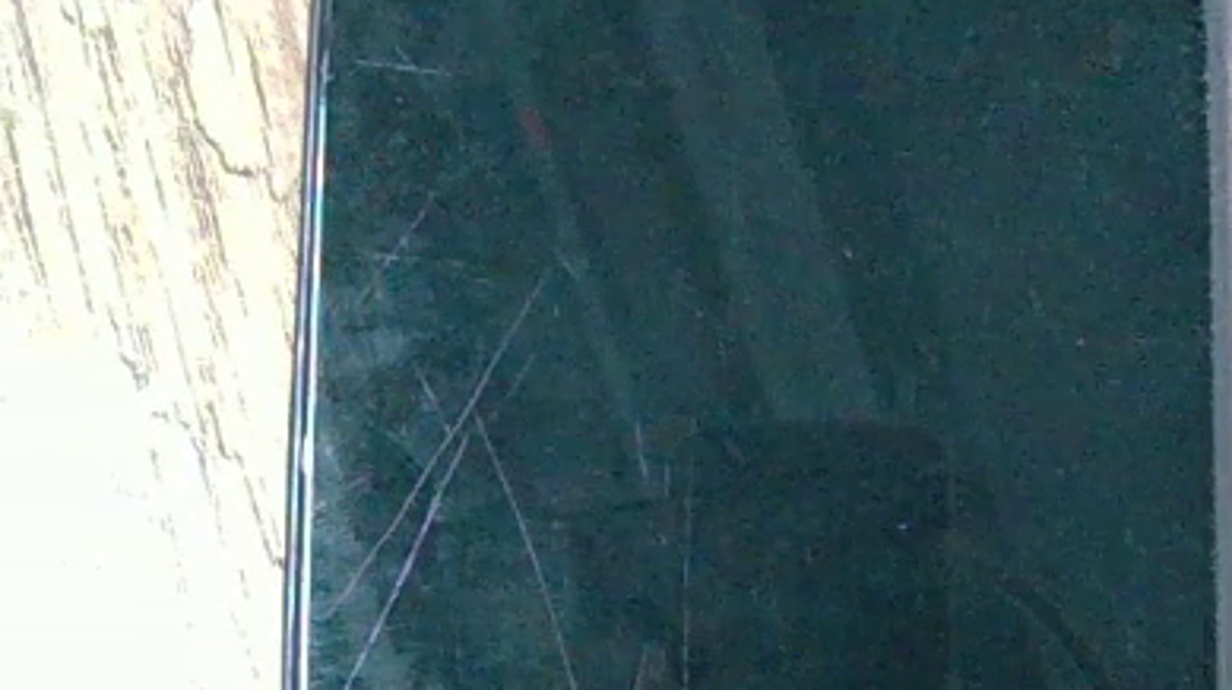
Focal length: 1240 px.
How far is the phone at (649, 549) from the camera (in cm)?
9.0
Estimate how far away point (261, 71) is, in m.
0.140
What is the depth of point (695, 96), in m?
0.093
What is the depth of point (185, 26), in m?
0.141
